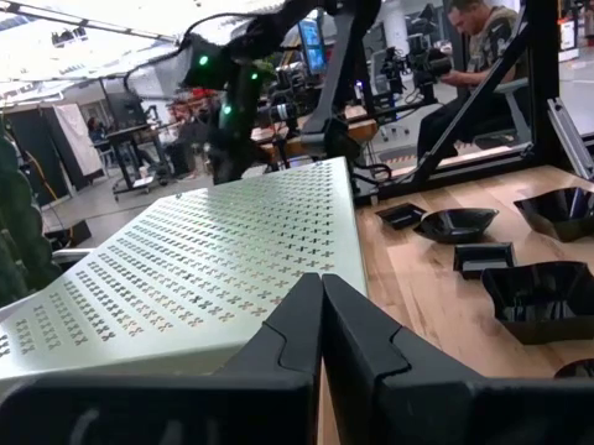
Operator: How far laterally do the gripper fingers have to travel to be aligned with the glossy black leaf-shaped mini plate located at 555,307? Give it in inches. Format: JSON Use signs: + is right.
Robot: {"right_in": 11.0}
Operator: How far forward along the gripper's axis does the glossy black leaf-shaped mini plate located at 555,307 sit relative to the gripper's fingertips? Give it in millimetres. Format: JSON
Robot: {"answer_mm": 284}
